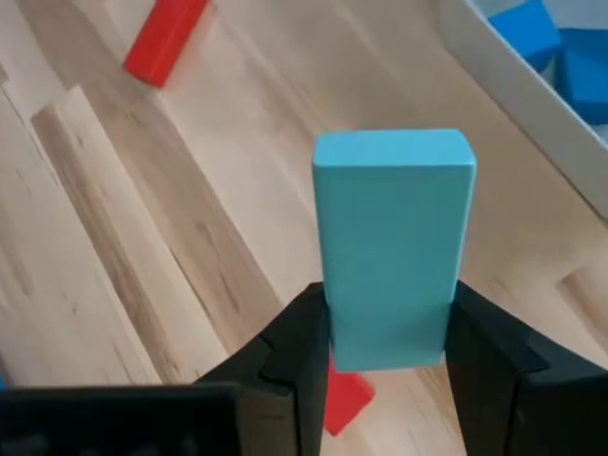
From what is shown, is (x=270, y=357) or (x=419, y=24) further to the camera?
(x=419, y=24)

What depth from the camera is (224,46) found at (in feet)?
0.95

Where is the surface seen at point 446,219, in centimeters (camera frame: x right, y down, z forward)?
(2.8, -0.2, 7.8)

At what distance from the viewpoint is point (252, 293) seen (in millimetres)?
253

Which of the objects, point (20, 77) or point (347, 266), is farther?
point (20, 77)

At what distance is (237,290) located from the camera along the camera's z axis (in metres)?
0.26

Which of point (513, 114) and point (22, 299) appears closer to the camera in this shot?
point (513, 114)

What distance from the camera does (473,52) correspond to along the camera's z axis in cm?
22.3

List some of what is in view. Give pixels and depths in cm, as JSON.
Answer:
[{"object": "light teal bar", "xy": [393, 247], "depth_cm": 8.2}]

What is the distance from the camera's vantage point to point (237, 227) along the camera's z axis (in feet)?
0.86

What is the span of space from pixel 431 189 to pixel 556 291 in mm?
185

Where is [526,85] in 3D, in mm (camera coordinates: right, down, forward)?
(111, -71, 195)

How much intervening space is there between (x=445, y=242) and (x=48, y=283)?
0.29 metres

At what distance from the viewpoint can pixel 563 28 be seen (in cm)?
22.7

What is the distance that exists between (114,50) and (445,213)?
31.0cm

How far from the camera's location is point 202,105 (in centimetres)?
28.4

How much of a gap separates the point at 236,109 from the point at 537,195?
19.6 centimetres

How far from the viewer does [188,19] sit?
0.950 ft
